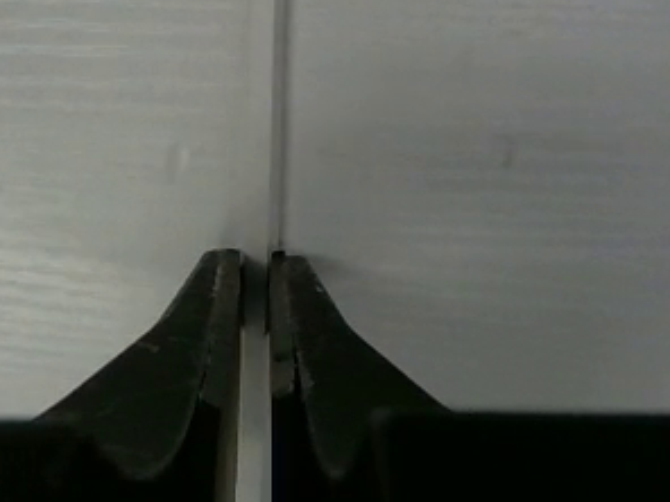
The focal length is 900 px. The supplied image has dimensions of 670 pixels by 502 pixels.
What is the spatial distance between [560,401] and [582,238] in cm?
3.0

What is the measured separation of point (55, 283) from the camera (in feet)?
0.486

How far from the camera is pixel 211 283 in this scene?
0.128 metres

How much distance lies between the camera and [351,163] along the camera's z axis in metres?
0.145

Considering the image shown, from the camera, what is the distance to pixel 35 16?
0.132 m

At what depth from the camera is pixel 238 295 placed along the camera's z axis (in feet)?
0.451

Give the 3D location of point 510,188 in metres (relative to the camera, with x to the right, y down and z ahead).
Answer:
(0.028, -0.010, 0.148)

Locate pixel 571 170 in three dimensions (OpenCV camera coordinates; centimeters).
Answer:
(3.8, -1.3, 14.8)

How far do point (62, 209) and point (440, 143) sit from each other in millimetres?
62

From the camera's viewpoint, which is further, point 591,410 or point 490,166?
point 591,410

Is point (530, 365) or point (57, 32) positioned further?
point (530, 365)

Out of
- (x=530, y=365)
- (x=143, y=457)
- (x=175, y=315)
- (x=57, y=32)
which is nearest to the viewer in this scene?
(x=143, y=457)

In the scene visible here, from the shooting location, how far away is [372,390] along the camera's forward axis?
9.1 centimetres

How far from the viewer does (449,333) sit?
15.7 centimetres

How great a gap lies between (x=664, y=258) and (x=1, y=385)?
0.377ft

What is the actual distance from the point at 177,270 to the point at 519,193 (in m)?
0.058

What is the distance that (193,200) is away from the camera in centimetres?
14.4

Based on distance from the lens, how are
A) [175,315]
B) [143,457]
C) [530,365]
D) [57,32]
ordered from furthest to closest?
[530,365], [57,32], [175,315], [143,457]

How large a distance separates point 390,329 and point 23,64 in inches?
2.94

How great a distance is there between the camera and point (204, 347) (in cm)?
10.6

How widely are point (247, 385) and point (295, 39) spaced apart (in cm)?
5.9

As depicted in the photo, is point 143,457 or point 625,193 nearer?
point 143,457

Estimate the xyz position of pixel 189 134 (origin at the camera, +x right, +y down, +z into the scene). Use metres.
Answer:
(-0.023, -0.019, 0.140)
